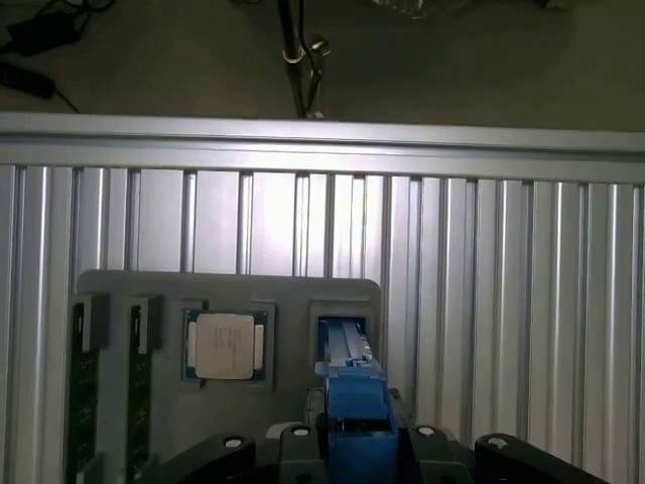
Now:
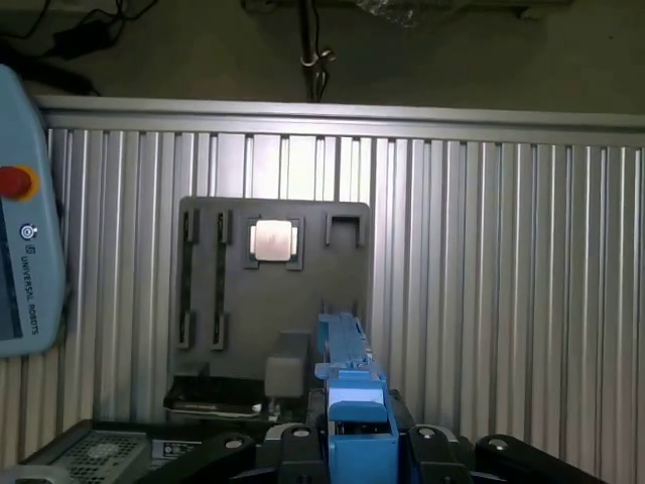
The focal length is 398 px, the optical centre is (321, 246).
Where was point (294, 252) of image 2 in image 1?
[259, 366]
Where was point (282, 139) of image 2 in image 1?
[243, 177]
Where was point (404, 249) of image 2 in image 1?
[436, 351]
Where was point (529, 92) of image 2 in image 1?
[554, 93]
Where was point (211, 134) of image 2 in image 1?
[129, 170]
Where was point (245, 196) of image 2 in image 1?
[184, 267]
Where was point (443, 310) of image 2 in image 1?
hidden
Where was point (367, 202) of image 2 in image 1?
[376, 278]
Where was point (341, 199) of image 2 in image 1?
[335, 272]
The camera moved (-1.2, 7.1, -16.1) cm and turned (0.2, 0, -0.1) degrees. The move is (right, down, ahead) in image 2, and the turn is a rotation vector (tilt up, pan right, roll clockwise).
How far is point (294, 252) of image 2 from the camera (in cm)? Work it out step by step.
Match in image 1: (259, 366)
Lens distortion: small
Corrected for the turn = (259, 366) rotated by (-0.2, 0, 0.1) degrees = (259, 367)
Parallax in y = 367 - 252 = 115 px
Pixels from centre = 367 - 246 = 121 px
Depth = (focal length * move down - pixels from centre * move ahead) / parallax = (398 * 7.1 - 121 * (-16.1)) / 115 = (2825.8 - (-1948.1)) / 115 = 4773.9 / 115 = 41.5 cm
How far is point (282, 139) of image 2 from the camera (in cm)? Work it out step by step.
Match in image 1: (243, 177)
Lens distortion: small
Corrected for the turn = (243, 177) rotated by (-0.2, 0, 0.1) degrees = (243, 178)
Parallax in x = 243 - 282 = -39 px
Pixels from centre = 243 - 321 = -78 px
Depth = (focal length * move right - pixels from centre * move ahead) / parallax = (398 * (-1.2) - (-78) * (-16.1)) / (-39) = (-477.6 - 1255.8) / (-39) = -1733.4 / (-39) = 44.4 cm
